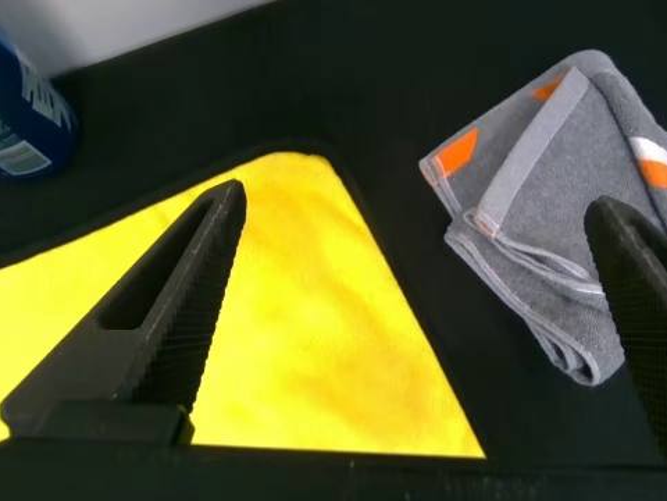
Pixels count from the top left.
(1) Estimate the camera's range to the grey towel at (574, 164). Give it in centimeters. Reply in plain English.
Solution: From the viewpoint of this photo, the grey towel at (574, 164) is 32.8 cm away.
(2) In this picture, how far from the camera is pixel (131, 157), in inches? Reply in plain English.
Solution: Pixel (131, 157) lies at roughly 12.1 in from the camera.
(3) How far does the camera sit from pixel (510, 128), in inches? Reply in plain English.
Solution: The depth of pixel (510, 128) is 13.1 in.
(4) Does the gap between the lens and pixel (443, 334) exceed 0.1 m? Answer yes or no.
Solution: yes
